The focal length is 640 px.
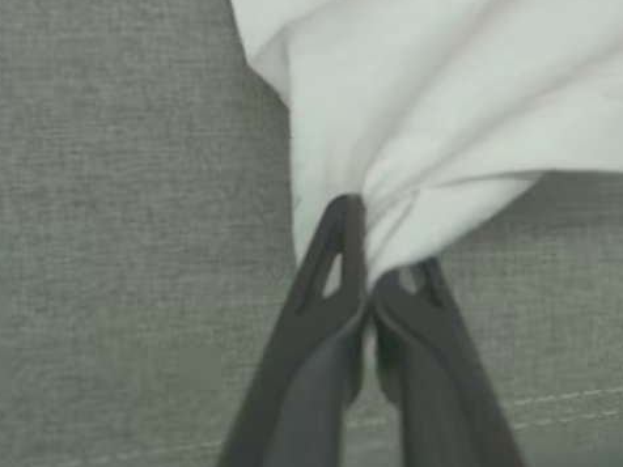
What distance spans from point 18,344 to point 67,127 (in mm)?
51

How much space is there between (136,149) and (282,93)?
37 millimetres

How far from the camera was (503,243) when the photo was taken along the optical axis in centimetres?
17.0

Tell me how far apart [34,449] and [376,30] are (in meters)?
0.12

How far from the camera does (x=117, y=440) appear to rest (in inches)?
6.05

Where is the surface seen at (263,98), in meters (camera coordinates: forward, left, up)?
(0.159, 0.012, 0.034)

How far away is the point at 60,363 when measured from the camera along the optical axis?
15.2 centimetres

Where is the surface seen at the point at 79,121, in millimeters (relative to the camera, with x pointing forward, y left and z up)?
(151, 54, 26)

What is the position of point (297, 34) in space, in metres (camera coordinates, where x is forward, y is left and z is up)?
(0.143, 0.003, 0.046)

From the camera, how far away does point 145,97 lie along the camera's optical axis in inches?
6.01

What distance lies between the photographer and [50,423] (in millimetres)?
152

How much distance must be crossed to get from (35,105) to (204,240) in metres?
0.05

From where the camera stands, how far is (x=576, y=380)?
16.9 centimetres

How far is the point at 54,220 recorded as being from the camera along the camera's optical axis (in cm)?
15.2

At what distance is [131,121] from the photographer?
15.2 cm

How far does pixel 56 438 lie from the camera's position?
15.2cm
